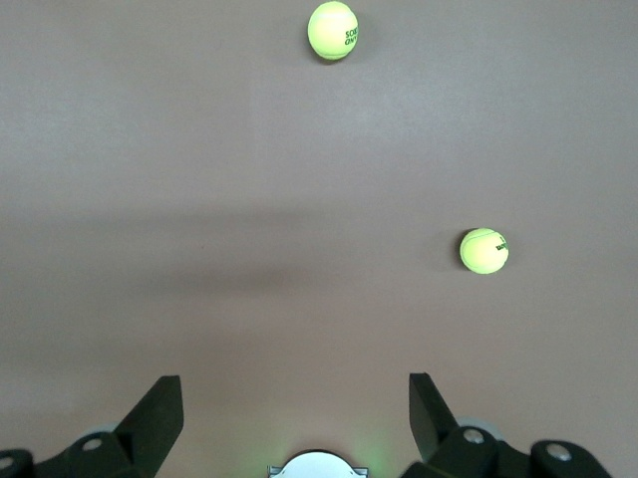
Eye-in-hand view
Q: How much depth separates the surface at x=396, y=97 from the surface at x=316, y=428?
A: 0.133 metres.
